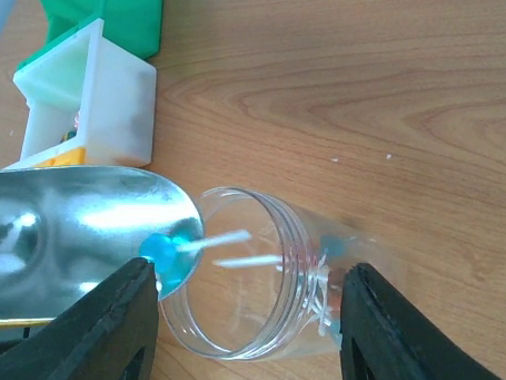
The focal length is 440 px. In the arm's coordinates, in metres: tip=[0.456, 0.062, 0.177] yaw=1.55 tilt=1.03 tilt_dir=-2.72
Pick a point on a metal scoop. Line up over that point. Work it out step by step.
Metal scoop: pixel (11, 245)
Spot straight below the gripper: (446, 315)
Gap right in the image ≈ -0.125 m
Gap up in the image ≈ 0.022 m
Image right, in the arm's axes = (cos(yaw), sin(yaw)) = (cos(1.55), sin(1.55)) = (0.021, 1.000)
Image up, in the arm's axes = (-sin(yaw), cos(yaw)) = (-1.000, 0.021)
Move = gap right * image right + gap up * image up = -0.125 * (0.021, 1.000) + 0.022 * (-1.000, 0.021) = (-0.025, -0.125) m
Goal = tip + move = (0.456, 0.062) + (-0.025, -0.125) = (0.431, -0.063) m
Length of the move = sqrt((-0.025)^2 + (-0.125)^2) = 0.127 m
Already lined up (within 0.02 m)? 0.127 >= 0.02, so no
